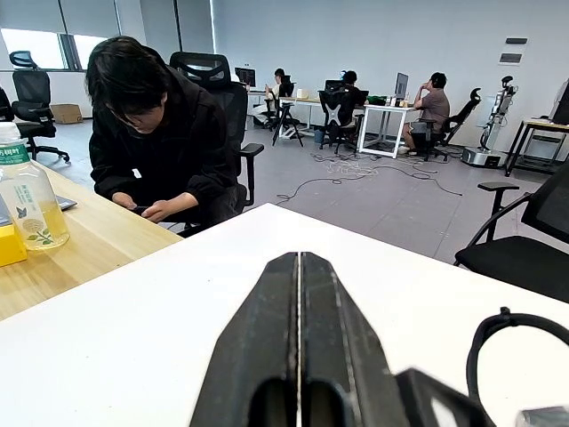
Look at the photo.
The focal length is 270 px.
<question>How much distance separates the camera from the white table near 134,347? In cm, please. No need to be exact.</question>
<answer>30 cm.</answer>
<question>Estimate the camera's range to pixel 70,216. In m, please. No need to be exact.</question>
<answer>0.58 m.</answer>
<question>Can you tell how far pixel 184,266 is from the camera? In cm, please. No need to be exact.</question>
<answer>42 cm.</answer>
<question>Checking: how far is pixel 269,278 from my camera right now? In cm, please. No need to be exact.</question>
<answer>8 cm.</answer>
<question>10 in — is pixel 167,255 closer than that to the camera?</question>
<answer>No.</answer>
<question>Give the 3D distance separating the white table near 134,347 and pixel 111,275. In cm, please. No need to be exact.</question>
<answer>15 cm.</answer>
